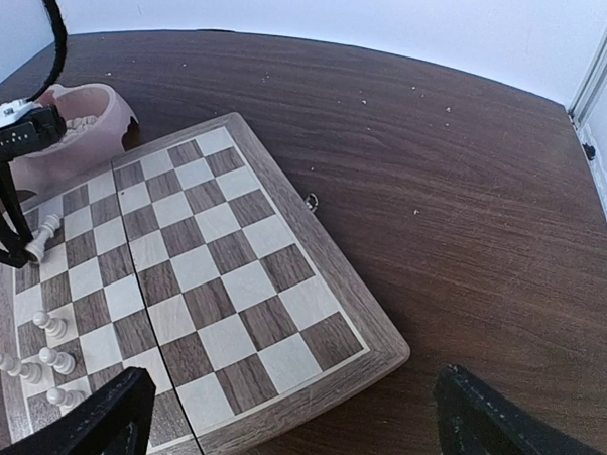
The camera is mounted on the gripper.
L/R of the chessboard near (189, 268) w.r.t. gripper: left
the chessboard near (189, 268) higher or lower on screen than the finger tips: higher
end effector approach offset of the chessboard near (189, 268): 5 in
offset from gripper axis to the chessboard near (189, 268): left 3 in / down 2 in
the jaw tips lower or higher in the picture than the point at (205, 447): higher
